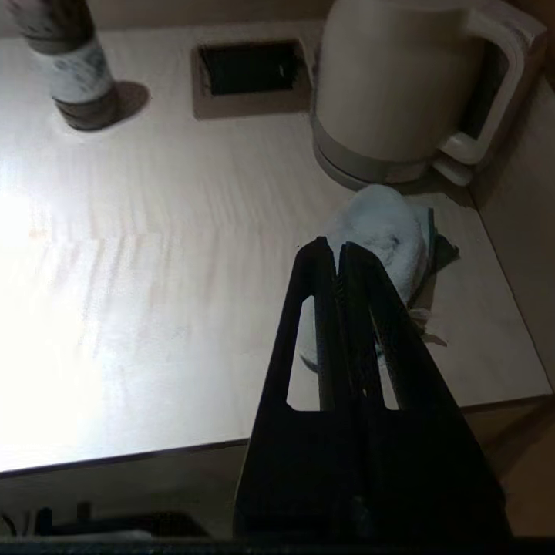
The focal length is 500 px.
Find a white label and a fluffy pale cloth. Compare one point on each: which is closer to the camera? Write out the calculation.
White label: pixel (78, 74), depth ≈ 47.5 cm
Fluffy pale cloth: pixel (379, 222), depth ≈ 39.0 cm
Depths: 39.0 < 47.5
Closer: fluffy pale cloth
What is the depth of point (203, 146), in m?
0.53
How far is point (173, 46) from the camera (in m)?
0.61
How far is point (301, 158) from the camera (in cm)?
51.9
